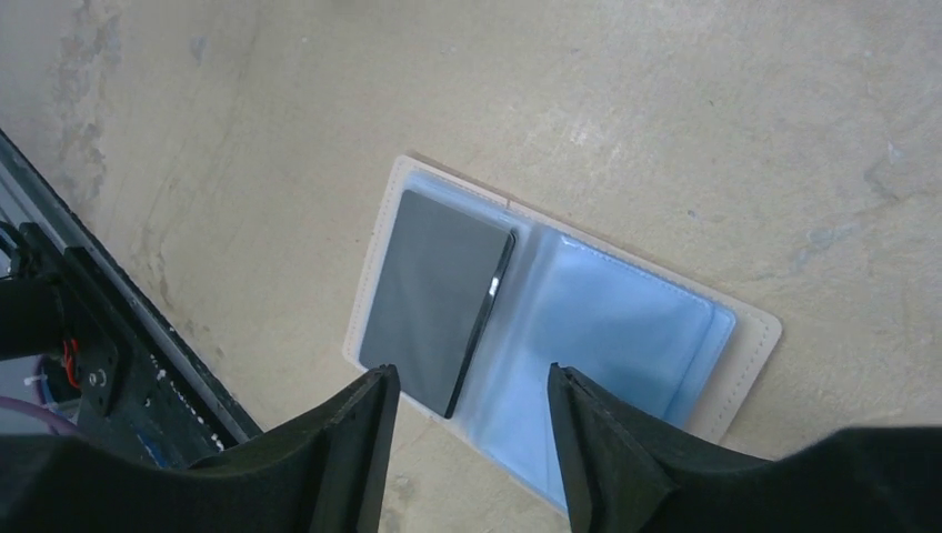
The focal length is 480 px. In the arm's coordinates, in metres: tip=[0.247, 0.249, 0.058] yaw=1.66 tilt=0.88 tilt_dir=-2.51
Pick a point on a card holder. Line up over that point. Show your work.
Card holder: pixel (600, 313)
Where the gripper would land: (534, 332)
Offset right in the picture ~ 0.025 m
Offset up in the picture ~ 0.010 m
Picture right, in the arm's axes = (cos(yaw), sin(yaw)) = (cos(1.66), sin(1.66)) = (-0.089, 0.996)
Picture up, in the arm's axes = (-sin(yaw), cos(yaw)) = (-0.996, -0.089)
Move = offset right * picture right + offset up * picture up = 0.025 * (-0.089, 0.996) + 0.010 * (-0.996, -0.089) = (-0.012, 0.024) m
Goal = tip + move = (0.247, 0.249) + (-0.012, 0.024) = (0.235, 0.273) m
Distance to move = sqrt((-0.012)**2 + 0.024**2) = 0.027 m
Lined up already (within 0.02 m)? 0.027 >= 0.02, so no
